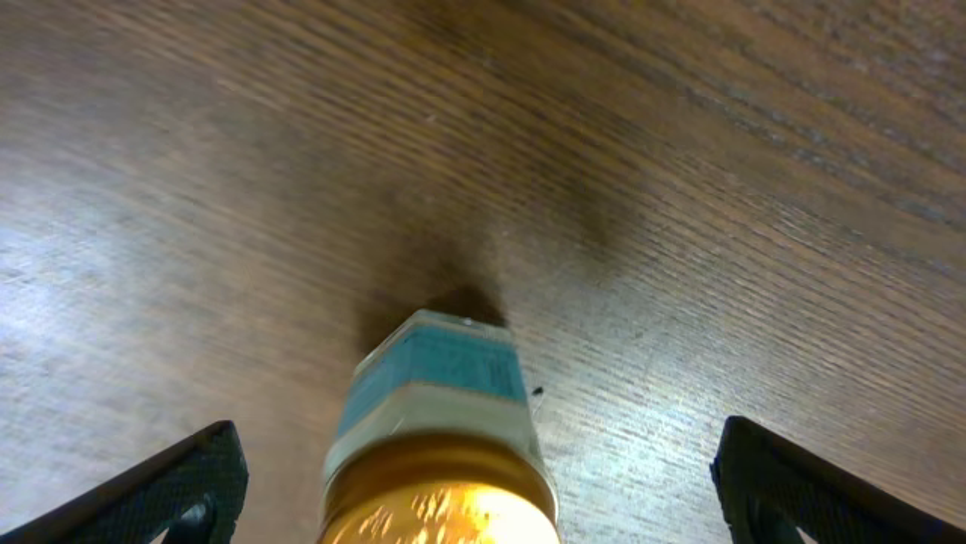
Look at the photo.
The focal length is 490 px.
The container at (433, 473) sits 2.4 cm from the gripper's fingertips.
